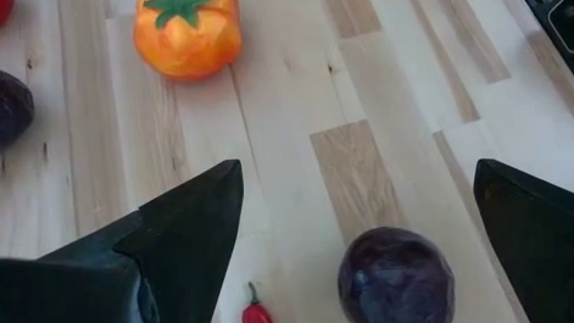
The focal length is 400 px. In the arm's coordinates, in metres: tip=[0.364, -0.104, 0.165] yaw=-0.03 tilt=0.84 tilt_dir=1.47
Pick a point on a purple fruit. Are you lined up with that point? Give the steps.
Purple fruit: at (396, 278)
Spot straight below the gripper: (321, 261)
Error right in the image ≈ 0.035 m
Error up in the image ≈ -0.015 m
Image right, in the arm's axes = (cos(yaw), sin(yaw)) = (cos(-0.03), sin(-0.03)) = (1.000, -0.030)
Image up, in the arm's axes = (-sin(yaw), cos(yaw)) = (0.030, 1.000)
Move = error right * image right + error up * image up = 0.035 * (1.000, -0.030) + (-0.015) * (0.030, 1.000) = (0.035, -0.016) m
Target = tip + move = (0.364, -0.104) + (0.035, -0.016) = (0.399, -0.120) m
Distance to move = sqrt(0.035^2 + (-0.016)^2) = 0.038 m
Lined up (within 0.02 m)? 0.038 >= 0.02, so no
